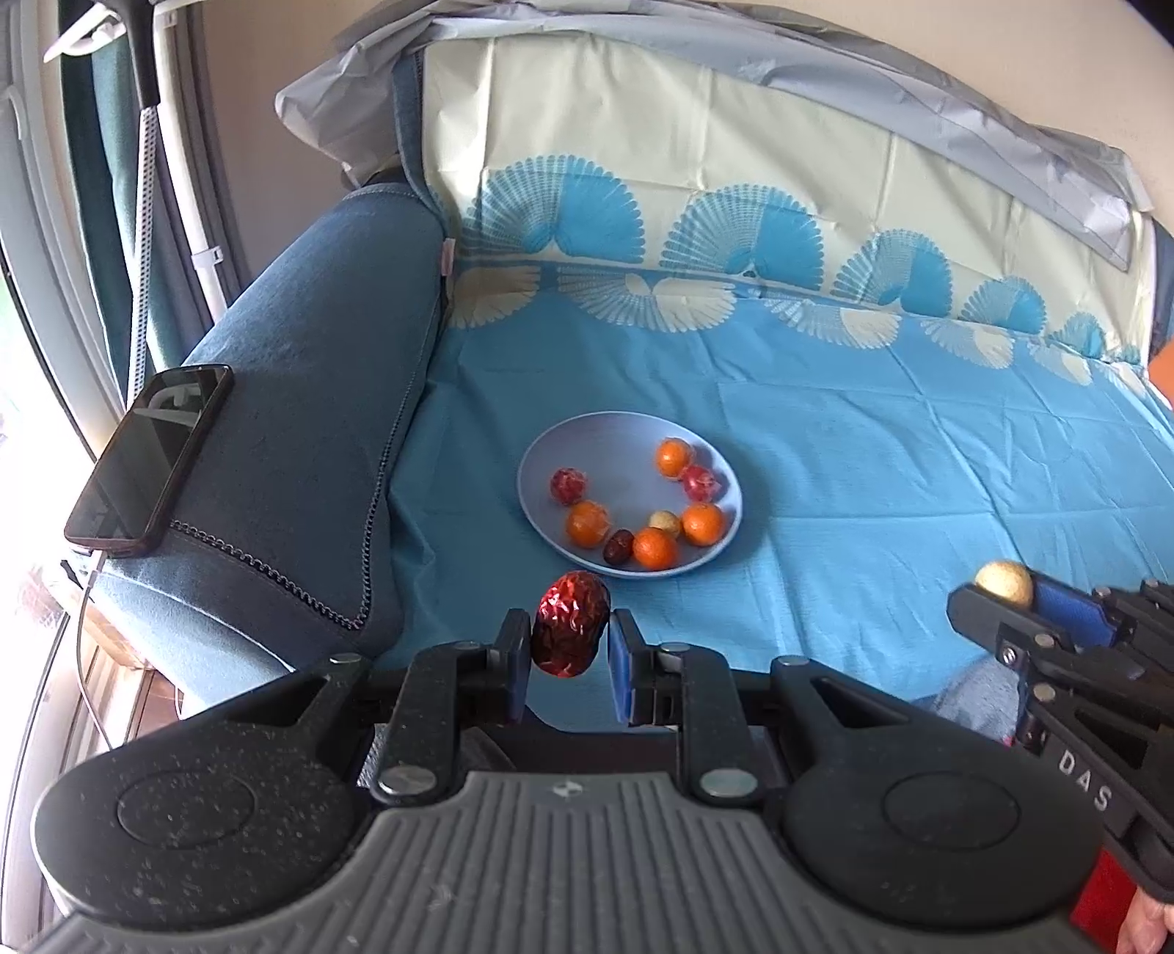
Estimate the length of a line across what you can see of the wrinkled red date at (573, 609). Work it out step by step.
True size ≈ 3.0 cm
Endpoints: (551, 674), (587, 573)
Apparent size = √((587 − 551)² + (674 − 573)²) = 107 px
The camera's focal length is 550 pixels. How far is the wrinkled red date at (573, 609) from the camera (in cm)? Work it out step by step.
Distance from the camera = focal length × true size ÷ apparent size = 550 × 3.0 ÷ 107 = 15.4 cm
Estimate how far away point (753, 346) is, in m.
0.693
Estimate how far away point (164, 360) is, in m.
0.705
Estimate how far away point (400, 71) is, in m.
0.569
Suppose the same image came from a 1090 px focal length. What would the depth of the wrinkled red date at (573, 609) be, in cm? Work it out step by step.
Distance from the camera = focal length × true size ÷ apparent size = 1090 × 3.0 ÷ 107 = 30.6 cm
